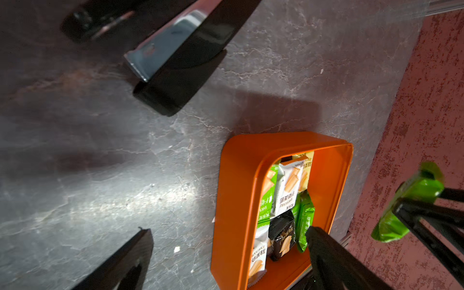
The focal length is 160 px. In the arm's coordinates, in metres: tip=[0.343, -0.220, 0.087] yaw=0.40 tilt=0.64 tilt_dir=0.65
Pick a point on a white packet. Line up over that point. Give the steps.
White packet: at (290, 168)
Going straight down, the gripper lands at: (183, 178)
Error right in the picture ≈ 0.117 m
Error up in the picture ≈ -0.009 m, ignoring height (the point only appears above the landing spot because of the viewpoint)
Picture right, in the arm's axes = (cos(yaw), sin(yaw)) = (cos(0.40), sin(0.40)) = (0.921, 0.389)
Picture up, in the arm's axes = (-sin(yaw), cos(yaw)) = (-0.389, 0.921)
Move = error right × picture right + error up × picture up = 0.117 × (0.921, 0.389) + (-0.009) × (-0.389, 0.921) = (0.111, 0.037) m
Target = tip + move = (0.343, -0.220) + (0.111, 0.037) = (0.454, -0.183) m
Distance to move = √(0.111² + 0.037²) = 0.117 m
Lined up before the move (within 0.02 m)? 0.117 ≥ 0.02, so no
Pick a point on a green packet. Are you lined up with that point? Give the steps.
Green packet: at (307, 206)
Going straight down, the gripper lands at: (183, 178)
Error right in the picture ≈ 0.174 m
Error up in the picture ≈ -0.088 m
Picture right, in the arm's axes = (cos(yaw), sin(yaw)) = (cos(0.40), sin(0.40)) = (0.921, 0.389)
Picture up, in the arm's axes = (-sin(yaw), cos(yaw)) = (-0.389, 0.921)
Move = error right × picture right + error up × picture up = 0.174 × (0.921, 0.389) + (-0.088) × (-0.389, 0.921) = (0.194, -0.013) m
Target = tip + move = (0.343, -0.220) + (0.194, -0.013) = (0.537, -0.233) m
Distance to move = √(0.194² + (-0.013)²) = 0.194 m
Lined up (within 0.02 m)? 0.194 ≥ 0.02, so no
